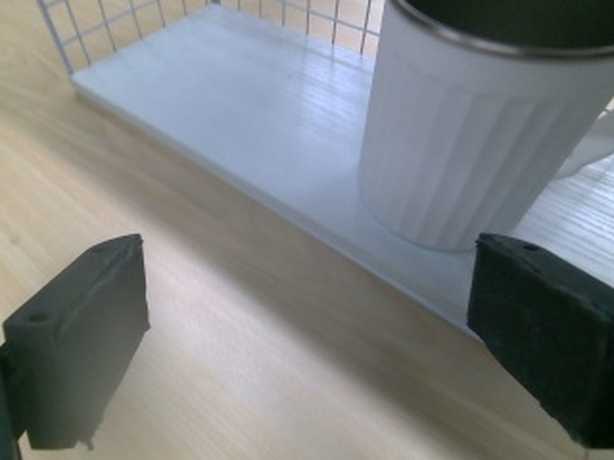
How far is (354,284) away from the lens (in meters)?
0.208

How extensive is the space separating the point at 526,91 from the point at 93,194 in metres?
0.223

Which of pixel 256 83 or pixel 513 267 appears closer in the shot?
pixel 513 267

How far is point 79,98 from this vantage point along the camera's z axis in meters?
0.299

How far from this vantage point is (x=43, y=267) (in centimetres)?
20.6

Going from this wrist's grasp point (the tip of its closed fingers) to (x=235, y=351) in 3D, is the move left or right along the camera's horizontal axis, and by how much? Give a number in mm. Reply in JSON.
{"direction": "left", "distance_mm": 31}

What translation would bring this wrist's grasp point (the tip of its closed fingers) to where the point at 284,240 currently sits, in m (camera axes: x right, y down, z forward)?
(-0.011, -0.001, 0.111)

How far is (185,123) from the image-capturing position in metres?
0.257

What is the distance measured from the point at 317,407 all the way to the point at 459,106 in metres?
0.126

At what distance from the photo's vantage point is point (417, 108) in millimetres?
150

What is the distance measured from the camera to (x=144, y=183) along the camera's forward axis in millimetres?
246

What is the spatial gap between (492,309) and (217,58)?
11.04 inches

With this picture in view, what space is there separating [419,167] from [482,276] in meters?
0.078

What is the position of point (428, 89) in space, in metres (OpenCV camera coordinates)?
(0.040, -0.047, 0.142)

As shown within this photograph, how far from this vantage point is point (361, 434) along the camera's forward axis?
166 mm

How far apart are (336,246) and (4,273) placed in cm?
17.3

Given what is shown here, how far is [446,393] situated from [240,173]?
14.7 cm

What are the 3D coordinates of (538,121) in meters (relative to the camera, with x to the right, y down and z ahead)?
(0.073, -0.034, 0.138)

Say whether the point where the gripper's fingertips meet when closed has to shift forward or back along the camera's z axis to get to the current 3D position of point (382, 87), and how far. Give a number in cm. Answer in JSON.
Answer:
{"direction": "forward", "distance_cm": 4.8}

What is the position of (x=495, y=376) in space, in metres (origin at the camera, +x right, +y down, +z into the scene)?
(0.079, 0.062, 0.183)

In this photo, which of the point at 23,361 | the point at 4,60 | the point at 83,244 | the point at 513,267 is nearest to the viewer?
the point at 23,361

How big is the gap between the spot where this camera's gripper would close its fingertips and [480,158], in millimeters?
79

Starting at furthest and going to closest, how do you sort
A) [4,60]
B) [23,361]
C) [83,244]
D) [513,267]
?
[4,60] > [83,244] > [513,267] > [23,361]

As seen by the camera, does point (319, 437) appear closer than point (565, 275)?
No

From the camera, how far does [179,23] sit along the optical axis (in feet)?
1.128

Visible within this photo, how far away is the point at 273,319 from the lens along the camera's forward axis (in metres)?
0.195

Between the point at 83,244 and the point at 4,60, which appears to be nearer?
the point at 83,244
